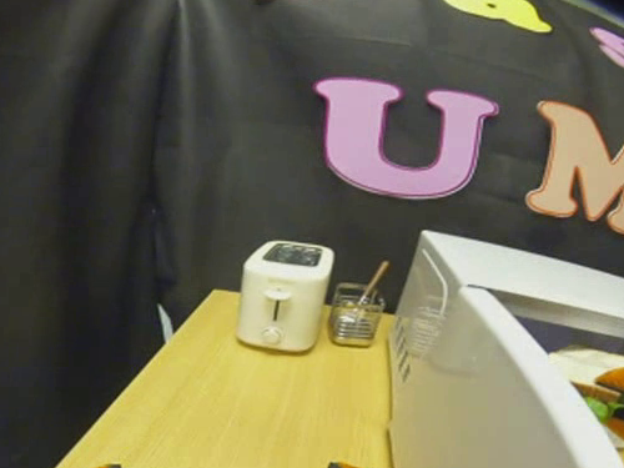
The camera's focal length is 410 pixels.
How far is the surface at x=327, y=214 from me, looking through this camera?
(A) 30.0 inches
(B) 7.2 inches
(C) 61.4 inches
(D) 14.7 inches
(A)
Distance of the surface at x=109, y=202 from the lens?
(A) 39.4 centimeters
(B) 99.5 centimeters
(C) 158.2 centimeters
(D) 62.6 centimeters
(D)
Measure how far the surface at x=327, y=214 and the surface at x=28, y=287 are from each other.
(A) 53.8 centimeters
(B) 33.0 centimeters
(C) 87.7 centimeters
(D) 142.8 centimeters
(A)
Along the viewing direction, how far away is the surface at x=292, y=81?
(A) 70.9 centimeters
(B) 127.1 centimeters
(A)
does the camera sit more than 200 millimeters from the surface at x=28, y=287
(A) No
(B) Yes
(B)
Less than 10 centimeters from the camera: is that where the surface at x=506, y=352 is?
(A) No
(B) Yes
(A)
